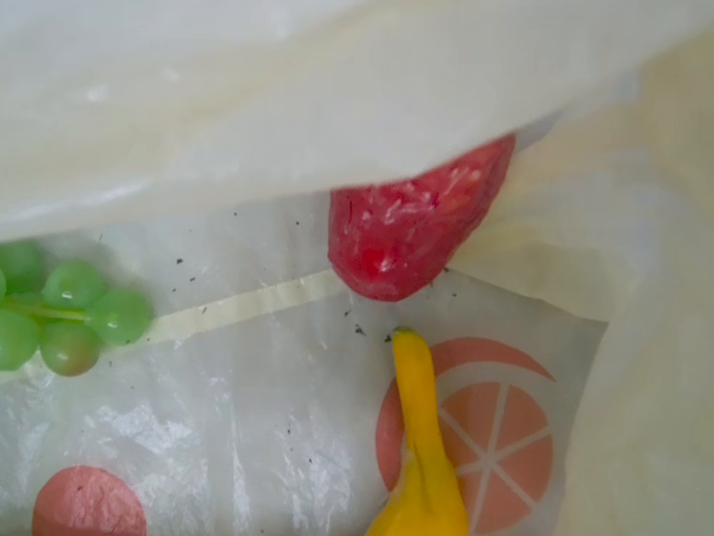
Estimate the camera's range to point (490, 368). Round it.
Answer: It's about 17 cm away.
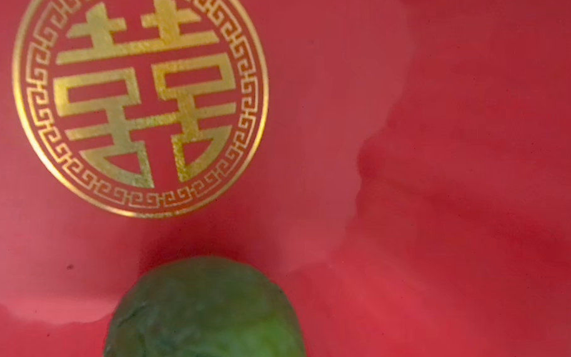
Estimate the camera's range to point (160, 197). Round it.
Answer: It's about 12 cm away.
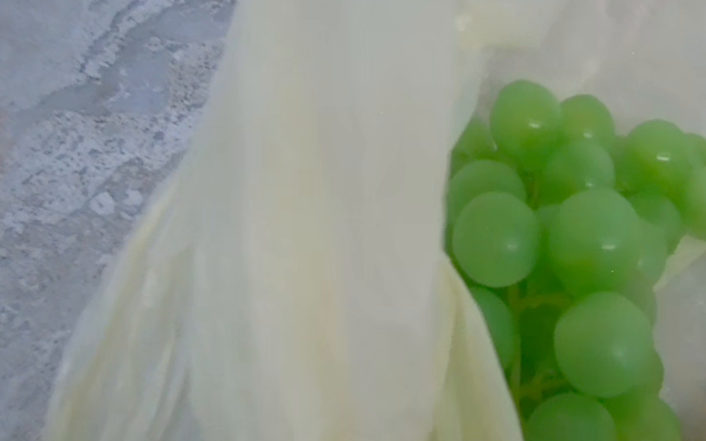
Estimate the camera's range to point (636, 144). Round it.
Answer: It's about 14 cm away.
